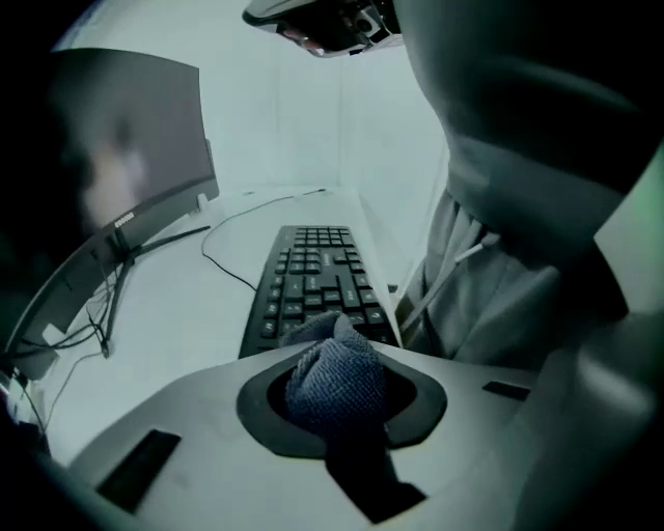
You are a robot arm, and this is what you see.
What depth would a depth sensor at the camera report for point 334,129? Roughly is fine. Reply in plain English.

It's roughly 557 millimetres from the lens.

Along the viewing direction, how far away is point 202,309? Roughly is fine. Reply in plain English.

It's about 161 millimetres away.

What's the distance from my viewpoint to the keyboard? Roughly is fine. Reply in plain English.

189 millimetres or so.

